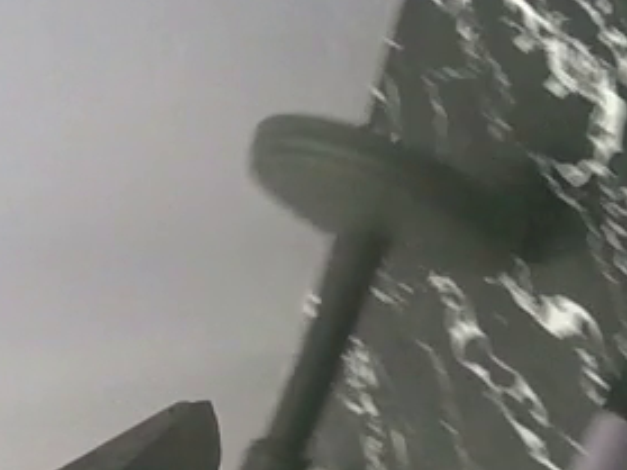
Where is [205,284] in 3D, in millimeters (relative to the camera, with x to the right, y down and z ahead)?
(-59, 29, 572)

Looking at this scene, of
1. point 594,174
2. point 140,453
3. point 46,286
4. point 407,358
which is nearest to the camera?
point 140,453

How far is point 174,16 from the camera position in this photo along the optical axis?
43.6cm

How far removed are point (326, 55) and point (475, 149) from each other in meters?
0.100

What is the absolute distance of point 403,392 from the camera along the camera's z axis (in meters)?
0.506

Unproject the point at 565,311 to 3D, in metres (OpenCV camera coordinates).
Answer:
(0.097, 0.029, 0.365)

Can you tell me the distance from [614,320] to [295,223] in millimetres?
252

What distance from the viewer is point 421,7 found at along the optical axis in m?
0.440

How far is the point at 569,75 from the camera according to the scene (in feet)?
1.134

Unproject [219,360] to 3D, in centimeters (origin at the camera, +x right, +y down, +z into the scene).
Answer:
(-5.7, 8.0, 63.2)

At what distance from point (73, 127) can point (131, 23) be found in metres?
0.059

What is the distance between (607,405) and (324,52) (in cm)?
23.3

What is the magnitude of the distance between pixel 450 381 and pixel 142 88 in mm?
193

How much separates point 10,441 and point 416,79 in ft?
1.151

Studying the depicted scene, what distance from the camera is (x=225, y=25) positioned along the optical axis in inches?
17.61

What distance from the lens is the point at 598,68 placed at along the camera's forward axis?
0.331 metres

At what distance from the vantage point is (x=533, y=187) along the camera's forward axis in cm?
37.5

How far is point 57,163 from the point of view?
18.69 inches

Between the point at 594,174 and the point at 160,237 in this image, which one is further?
the point at 160,237

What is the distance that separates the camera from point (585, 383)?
35.8 centimetres

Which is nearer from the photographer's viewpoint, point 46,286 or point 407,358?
point 407,358

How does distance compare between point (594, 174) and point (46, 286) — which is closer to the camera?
point (594, 174)

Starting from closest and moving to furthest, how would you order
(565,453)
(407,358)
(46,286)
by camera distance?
(565,453) < (407,358) < (46,286)
